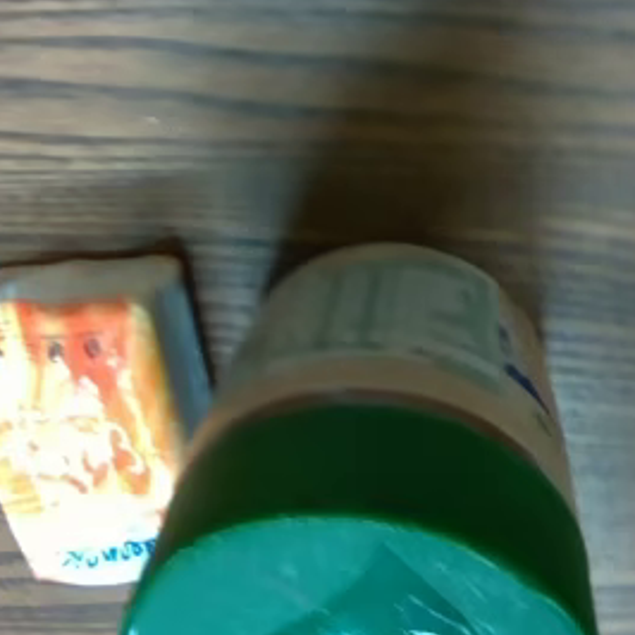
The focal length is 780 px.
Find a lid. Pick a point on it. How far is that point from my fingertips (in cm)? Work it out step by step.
Where the fingertips would meet: pixel (337, 594), depth: about 9.5 cm
Lid: pixel (359, 609), depth: about 9.6 cm
Forward = object depth - fingertip depth = 9.6 - 9.5 = 0.1 cm
Right of the fingertips: about 0.3 cm
Down from the fingertips: about 0.2 cm
Straight-line distance = sqrt(forward^2 + right^2 + down^2) = sqrt(0.1^2 + 0.3^2 + 0.2^2) = 0.4 cm
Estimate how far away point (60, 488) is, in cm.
17.1
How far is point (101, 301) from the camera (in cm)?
15.0
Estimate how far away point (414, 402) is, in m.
0.108
